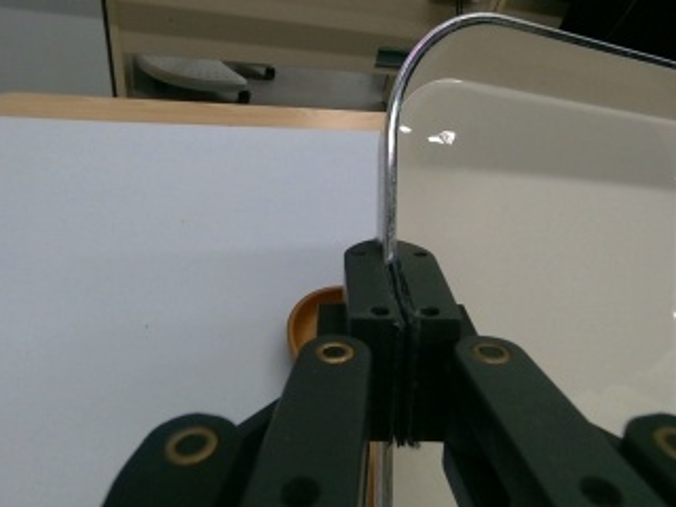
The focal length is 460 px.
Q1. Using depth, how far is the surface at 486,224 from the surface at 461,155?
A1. It comes to 27 mm.

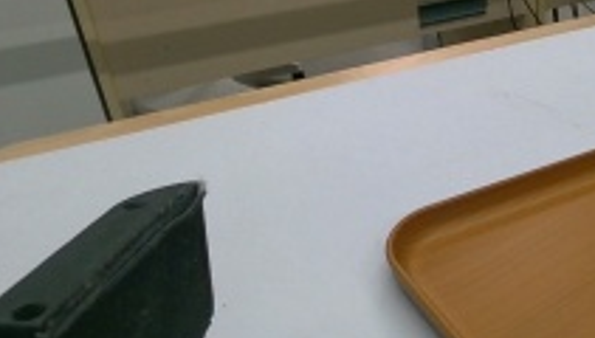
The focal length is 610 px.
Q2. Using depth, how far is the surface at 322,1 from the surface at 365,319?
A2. It comes to 1327 mm.

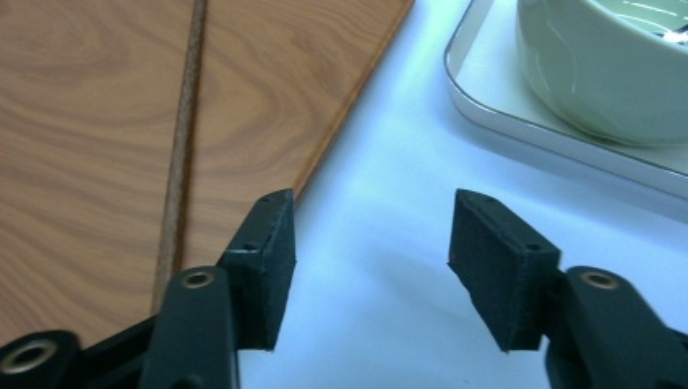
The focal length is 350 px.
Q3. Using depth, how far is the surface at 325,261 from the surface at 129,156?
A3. It comes to 102 mm.

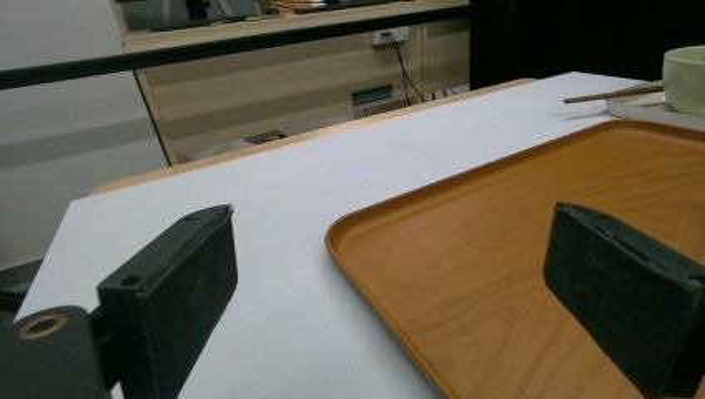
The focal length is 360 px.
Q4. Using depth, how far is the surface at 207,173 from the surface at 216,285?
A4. It comes to 362 mm.

